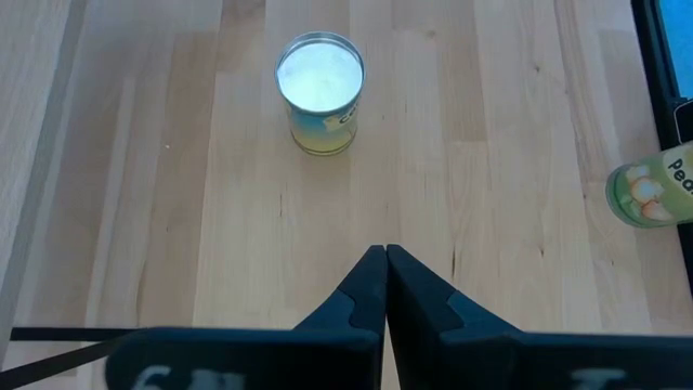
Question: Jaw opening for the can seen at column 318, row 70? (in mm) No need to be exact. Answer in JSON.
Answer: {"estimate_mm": 59}

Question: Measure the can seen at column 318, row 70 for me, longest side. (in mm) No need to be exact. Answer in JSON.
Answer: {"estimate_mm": 107}

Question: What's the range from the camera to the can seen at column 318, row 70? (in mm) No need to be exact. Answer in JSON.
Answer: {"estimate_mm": 269}

